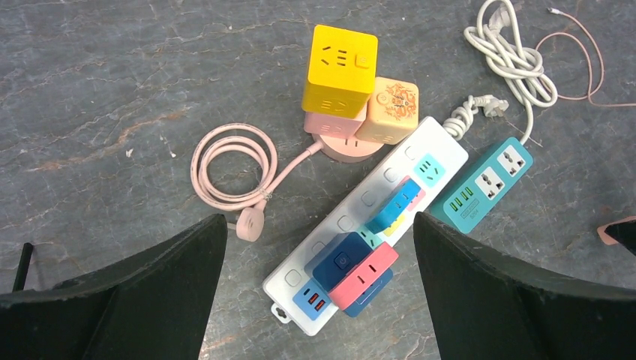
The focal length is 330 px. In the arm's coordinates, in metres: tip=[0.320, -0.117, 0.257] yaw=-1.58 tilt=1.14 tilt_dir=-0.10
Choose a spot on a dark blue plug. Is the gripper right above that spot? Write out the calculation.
Dark blue plug: pixel (337, 261)
Spot straight below the gripper: (281, 247)
Gap right in the picture ≈ 0.046 m
Gap up in the picture ≈ -0.018 m
Picture right, in the arm's axes = (cos(yaw), sin(yaw)) = (cos(-1.58), sin(-1.58)) = (-0.009, -1.000)
Picture up, in the arm's axes = (-sin(yaw), cos(yaw)) = (1.000, -0.009)
Move = gap right * picture right + gap up * picture up = 0.046 * (-0.009, -1.000) + (-0.018) * (1.000, -0.009) = (-0.018, -0.046) m
New position = tip + move = (0.320, -0.117) + (-0.018, -0.046) = (0.302, -0.163) m
Distance to move = sqrt((-0.018)^2 + (-0.046)^2) = 0.049 m
Lined up (within 0.02 m)? 0.049 >= 0.02, so no
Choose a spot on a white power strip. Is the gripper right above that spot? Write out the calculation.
White power strip: pixel (365, 199)
Spot straight below the gripper: (281, 247)
Gap right in the picture ≈ 0.096 m
Gap up in the picture ≈ 0.054 m
Picture right, in the arm's axes = (cos(yaw), sin(yaw)) = (cos(-1.58), sin(-1.58)) = (-0.009, -1.000)
Picture up, in the arm's axes = (-sin(yaw), cos(yaw)) = (1.000, -0.009)
Move = gap right * picture right + gap up * picture up = 0.096 * (-0.009, -1.000) + 0.054 * (1.000, -0.009) = (0.053, -0.096) m
New position = tip + move = (0.320, -0.117) + (0.053, -0.096) = (0.373, -0.213) m
Distance to move = sqrt(0.053^2 + (-0.096)^2) = 0.110 m
Lined up (within 0.02 m)? 0.110 >= 0.02, so no
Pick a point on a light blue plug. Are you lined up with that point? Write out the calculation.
Light blue plug: pixel (395, 204)
Spot straight below the gripper: (281, 247)
Gap right in the picture ≈ 0.110 m
Gap up in the picture ≈ 0.039 m
Picture right, in the arm's axes = (cos(yaw), sin(yaw)) = (cos(-1.58), sin(-1.58)) = (-0.009, -1.000)
Picture up, in the arm's axes = (-sin(yaw), cos(yaw)) = (1.000, -0.009)
Move = gap right * picture right + gap up * picture up = 0.110 * (-0.009, -1.000) + 0.039 * (1.000, -0.009) = (0.038, -0.110) m
New position = tip + move = (0.320, -0.117) + (0.038, -0.110) = (0.358, -0.227) m
Distance to move = sqrt(0.038^2 + (-0.110)^2) = 0.116 m
Lined up (within 0.02 m)? 0.116 >= 0.02, so no
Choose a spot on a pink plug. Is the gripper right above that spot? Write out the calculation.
Pink plug: pixel (364, 274)
Spot straight below the gripper: (281, 247)
Gap right in the picture ≈ 0.054 m
Gap up in the picture ≈ -0.028 m
Picture right, in the arm's axes = (cos(yaw), sin(yaw)) = (cos(-1.58), sin(-1.58)) = (-0.009, -1.000)
Picture up, in the arm's axes = (-sin(yaw), cos(yaw)) = (1.000, -0.009)
Move = gap right * picture right + gap up * picture up = 0.054 * (-0.009, -1.000) + (-0.028) * (1.000, -0.009) = (-0.028, -0.054) m
New position = tip + move = (0.320, -0.117) + (-0.028, -0.054) = (0.292, -0.171) m
Distance to move = sqrt((-0.028)^2 + (-0.054)^2) = 0.061 m
Lined up (within 0.02 m)? 0.061 >= 0.02, so no
